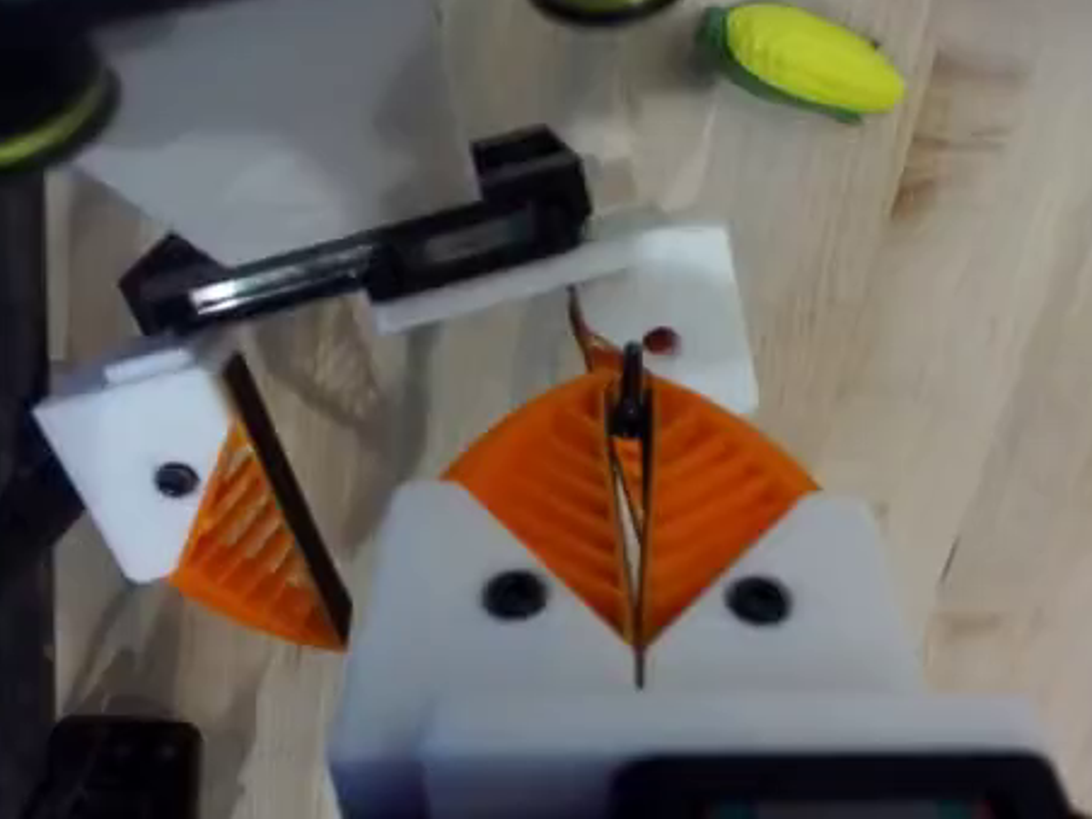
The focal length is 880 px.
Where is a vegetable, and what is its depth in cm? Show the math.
Position in the image: (808, 59)
Edge pixels: (700, 28), (903, 89)
Span in pixels = √((903 - 700)² + (89 - 28)²) = 212 px
Physical span ≈ 8.8 cm
Depth = focal length · physical span / span in pixels = 880 · 8.8 / 212 = 36.5 cm
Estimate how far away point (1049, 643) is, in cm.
50.3
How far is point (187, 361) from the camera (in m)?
0.207
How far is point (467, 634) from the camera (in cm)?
14.0
